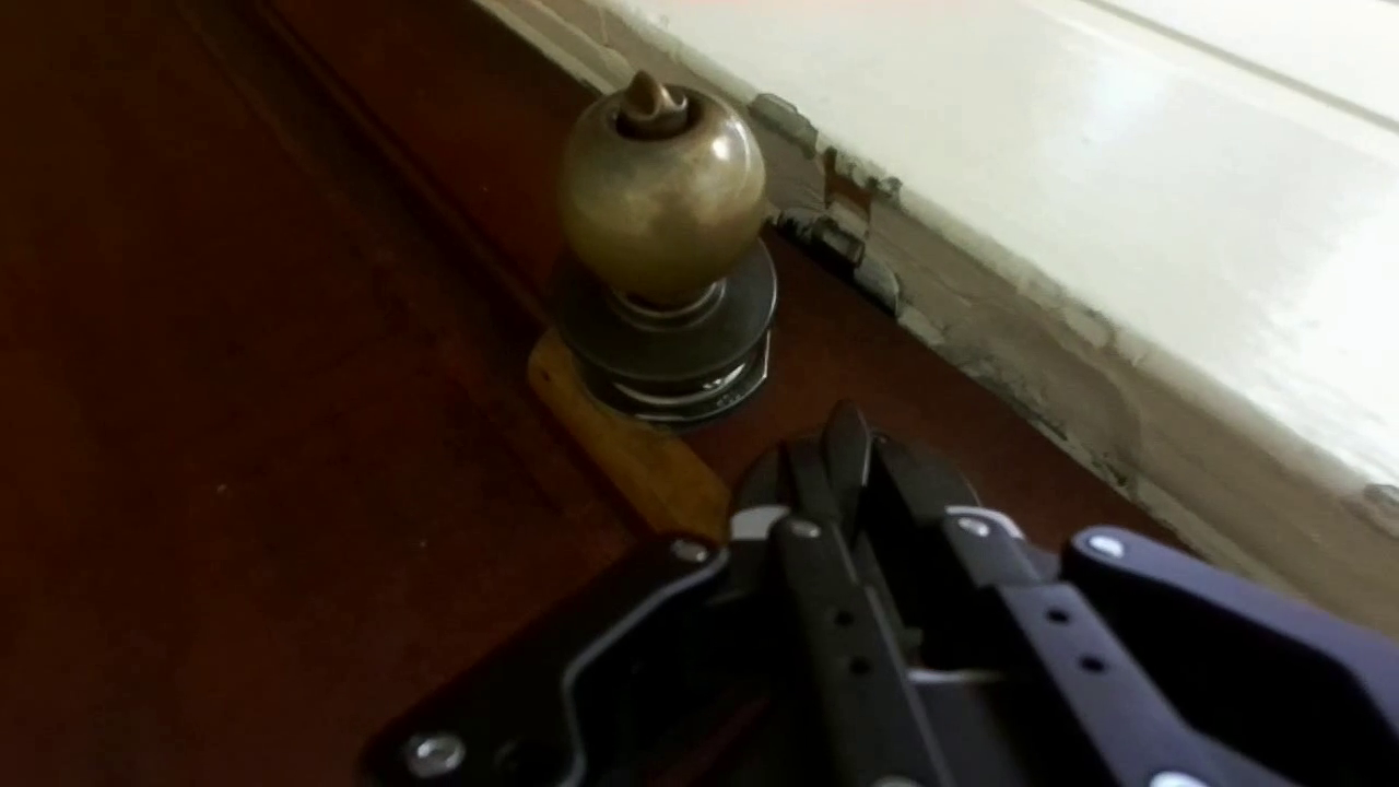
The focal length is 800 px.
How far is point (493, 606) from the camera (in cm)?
23.7
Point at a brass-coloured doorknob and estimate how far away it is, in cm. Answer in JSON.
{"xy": [662, 178], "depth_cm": 19.5}
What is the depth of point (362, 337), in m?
0.304
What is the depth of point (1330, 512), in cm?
17.2
